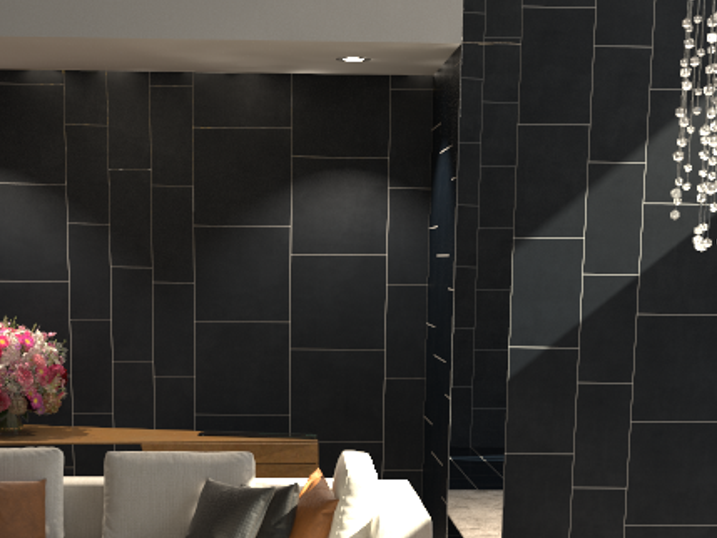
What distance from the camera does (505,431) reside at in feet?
25.1

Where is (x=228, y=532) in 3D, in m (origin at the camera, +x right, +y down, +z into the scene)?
(-0.57, 1.14, 6.21)

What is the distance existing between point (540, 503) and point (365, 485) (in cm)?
186

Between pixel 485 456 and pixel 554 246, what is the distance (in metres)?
1.14

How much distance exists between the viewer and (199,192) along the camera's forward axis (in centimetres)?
882

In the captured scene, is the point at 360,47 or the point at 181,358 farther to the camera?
the point at 181,358

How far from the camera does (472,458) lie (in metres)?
7.63

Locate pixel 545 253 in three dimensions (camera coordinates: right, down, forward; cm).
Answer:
(96, -7, 764)

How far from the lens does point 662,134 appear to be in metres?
7.67

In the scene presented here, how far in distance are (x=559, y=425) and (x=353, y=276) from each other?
5.95 feet

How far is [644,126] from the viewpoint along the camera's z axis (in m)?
7.67

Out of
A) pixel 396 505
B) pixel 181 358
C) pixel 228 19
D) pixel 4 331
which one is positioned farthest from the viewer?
pixel 181 358

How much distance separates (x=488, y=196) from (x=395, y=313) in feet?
4.88

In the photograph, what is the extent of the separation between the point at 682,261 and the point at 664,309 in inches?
10.2

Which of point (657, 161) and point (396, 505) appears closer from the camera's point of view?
point (396, 505)

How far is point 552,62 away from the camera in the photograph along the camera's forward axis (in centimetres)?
764

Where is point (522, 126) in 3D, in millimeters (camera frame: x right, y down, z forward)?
(824, -693, 7631)

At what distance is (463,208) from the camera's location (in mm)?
7617

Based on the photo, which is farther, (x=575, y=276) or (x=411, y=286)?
(x=411, y=286)

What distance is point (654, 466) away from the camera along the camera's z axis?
7.68 meters

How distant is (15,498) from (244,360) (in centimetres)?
265

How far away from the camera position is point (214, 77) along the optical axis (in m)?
8.82

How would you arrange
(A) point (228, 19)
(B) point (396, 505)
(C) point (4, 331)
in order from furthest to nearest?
(C) point (4, 331)
(A) point (228, 19)
(B) point (396, 505)
